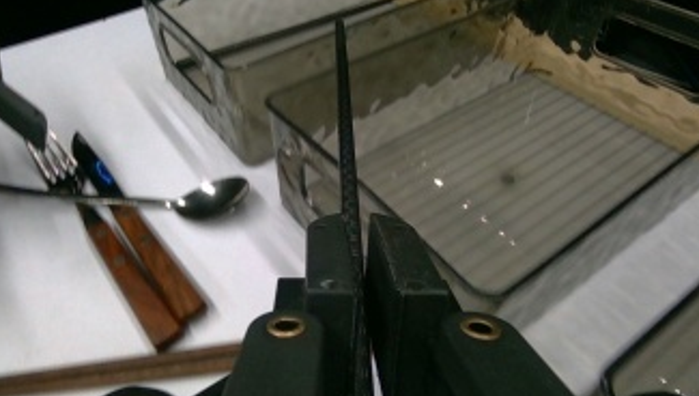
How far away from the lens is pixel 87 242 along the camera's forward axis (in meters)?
0.27

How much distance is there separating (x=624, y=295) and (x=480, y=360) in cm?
22.7

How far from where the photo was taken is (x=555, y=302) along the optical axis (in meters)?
0.25

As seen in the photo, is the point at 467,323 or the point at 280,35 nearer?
the point at 467,323

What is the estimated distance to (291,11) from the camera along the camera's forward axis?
1.446 feet

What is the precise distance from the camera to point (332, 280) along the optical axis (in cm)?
7.8

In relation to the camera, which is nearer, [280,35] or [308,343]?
[308,343]

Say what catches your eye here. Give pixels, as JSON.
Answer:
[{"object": "stick", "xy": [345, 130]}]

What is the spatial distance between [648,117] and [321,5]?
292 millimetres

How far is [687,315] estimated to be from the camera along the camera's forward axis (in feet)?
0.80

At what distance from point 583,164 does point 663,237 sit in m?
0.07

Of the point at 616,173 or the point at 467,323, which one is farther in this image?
the point at 616,173

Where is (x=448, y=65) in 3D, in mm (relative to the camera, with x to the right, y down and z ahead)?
(66, -89, 327)

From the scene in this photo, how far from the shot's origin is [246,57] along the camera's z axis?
1.356 feet

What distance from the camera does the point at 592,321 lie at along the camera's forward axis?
241mm

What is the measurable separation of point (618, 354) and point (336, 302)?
0.21 meters

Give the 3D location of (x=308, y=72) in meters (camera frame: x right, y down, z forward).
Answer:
(-0.026, -0.079, 0.296)

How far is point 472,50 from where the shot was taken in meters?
0.34
